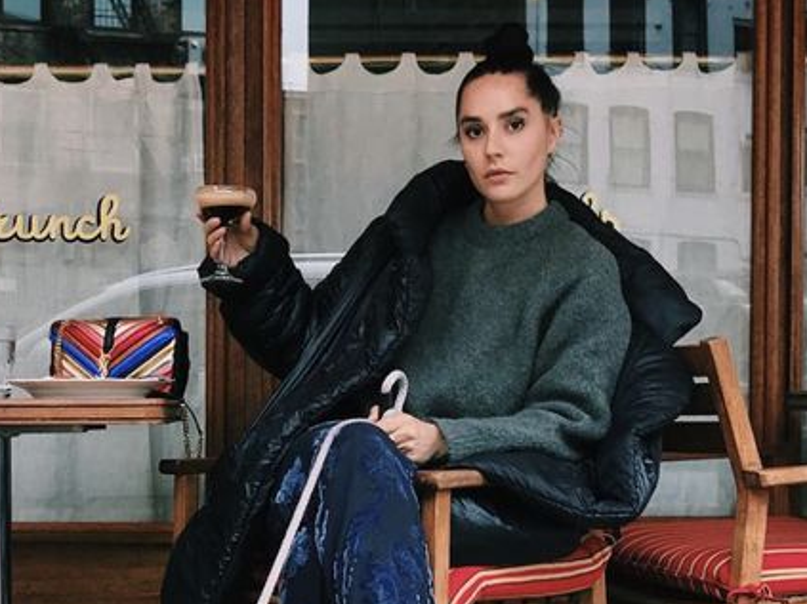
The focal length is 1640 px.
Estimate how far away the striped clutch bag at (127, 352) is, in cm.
317.2
